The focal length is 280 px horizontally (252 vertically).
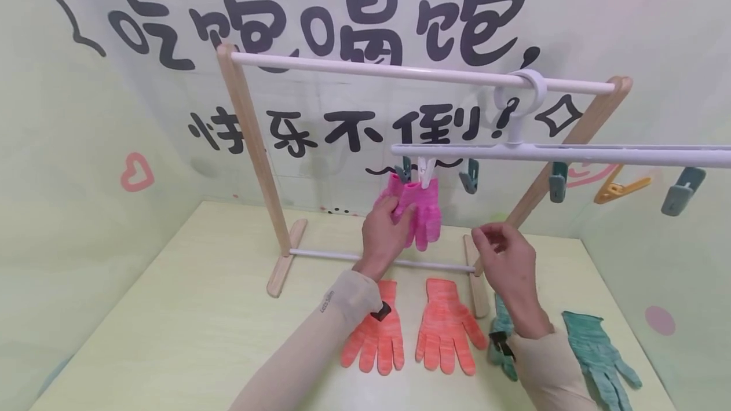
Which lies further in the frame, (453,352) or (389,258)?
(453,352)

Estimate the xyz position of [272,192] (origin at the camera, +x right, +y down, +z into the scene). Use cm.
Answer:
(-16.0, -2.5, 48.1)

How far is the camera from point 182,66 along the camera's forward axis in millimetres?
460

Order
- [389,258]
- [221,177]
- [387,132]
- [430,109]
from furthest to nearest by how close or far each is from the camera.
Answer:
[221,177] → [387,132] → [430,109] → [389,258]

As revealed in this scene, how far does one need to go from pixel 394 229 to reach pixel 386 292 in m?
0.210

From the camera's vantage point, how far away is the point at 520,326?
0.352 meters

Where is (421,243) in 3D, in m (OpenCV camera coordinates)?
(0.109, 0.081, 0.531)

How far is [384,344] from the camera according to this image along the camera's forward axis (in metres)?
0.498

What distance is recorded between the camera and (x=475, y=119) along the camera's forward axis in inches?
19.33

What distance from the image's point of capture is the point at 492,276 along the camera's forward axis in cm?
37.7

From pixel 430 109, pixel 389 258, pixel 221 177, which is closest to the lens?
pixel 389 258

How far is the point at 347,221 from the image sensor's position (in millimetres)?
732

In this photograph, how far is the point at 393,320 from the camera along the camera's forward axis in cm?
53.1

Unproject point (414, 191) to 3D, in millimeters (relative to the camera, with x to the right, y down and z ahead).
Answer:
(79, -26, 446)

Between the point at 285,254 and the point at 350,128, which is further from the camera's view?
the point at 285,254

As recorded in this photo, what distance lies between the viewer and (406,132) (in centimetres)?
52.2

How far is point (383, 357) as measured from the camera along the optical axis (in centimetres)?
48.4

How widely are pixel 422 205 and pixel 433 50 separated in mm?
264

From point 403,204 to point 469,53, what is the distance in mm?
271

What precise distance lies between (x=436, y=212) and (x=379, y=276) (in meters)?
0.160

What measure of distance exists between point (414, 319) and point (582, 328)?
1.059 feet

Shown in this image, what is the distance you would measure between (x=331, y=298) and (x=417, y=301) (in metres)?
0.244

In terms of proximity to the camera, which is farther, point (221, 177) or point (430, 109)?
point (221, 177)
